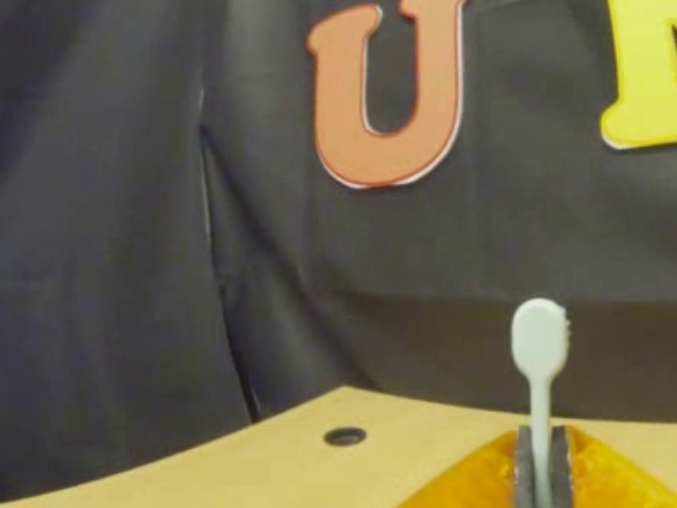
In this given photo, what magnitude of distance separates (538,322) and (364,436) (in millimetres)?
573

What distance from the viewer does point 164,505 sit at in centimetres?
59.0

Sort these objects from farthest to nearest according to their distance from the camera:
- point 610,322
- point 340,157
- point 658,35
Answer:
point 340,157, point 610,322, point 658,35

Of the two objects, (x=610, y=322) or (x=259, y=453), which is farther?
(x=259, y=453)

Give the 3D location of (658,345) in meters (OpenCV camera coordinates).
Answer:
(0.301, 0.111, 0.467)

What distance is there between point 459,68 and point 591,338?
37.5 cm

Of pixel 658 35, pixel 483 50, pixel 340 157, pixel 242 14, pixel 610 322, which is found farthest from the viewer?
pixel 242 14

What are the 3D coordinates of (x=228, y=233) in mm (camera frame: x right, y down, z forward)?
(-200, -36, 982)

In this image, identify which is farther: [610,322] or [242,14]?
[242,14]

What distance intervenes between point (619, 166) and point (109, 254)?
844 millimetres

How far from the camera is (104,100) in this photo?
95.6cm

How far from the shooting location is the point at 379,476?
0.553m

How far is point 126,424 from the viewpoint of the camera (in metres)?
0.919

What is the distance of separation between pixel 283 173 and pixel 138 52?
45.9 cm

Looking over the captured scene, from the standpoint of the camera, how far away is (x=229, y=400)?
40.33 inches

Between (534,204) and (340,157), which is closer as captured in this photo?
(534,204)

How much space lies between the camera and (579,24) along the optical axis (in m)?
0.480

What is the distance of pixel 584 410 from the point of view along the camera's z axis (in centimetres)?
54.7

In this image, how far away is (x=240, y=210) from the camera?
0.946 meters

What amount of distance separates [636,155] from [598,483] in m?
0.438

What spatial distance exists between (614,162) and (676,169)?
0.062 m

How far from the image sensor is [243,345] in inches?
39.76

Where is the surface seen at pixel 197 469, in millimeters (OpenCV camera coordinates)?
(-206, 306, 648)
